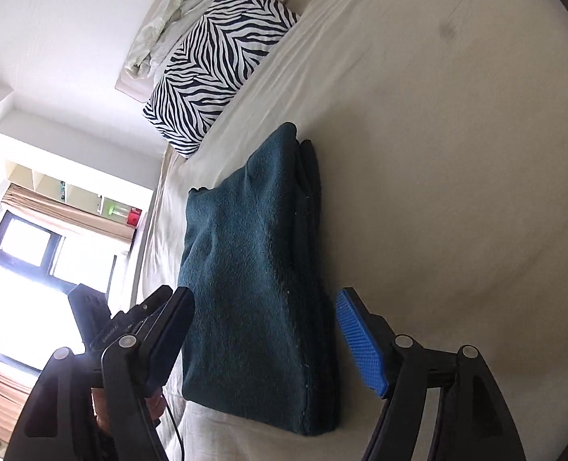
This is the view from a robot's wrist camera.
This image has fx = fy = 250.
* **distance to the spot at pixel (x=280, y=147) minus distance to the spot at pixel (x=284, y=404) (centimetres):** 8.3
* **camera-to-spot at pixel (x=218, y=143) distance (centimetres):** 50.8
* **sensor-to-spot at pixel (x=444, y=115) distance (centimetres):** 12.4
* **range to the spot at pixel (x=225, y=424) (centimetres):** 20.1
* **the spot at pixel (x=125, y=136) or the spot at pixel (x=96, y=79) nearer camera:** spot at pixel (x=96, y=79)
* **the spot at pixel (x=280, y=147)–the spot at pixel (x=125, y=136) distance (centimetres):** 218.3
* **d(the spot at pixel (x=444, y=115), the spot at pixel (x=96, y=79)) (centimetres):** 217.6
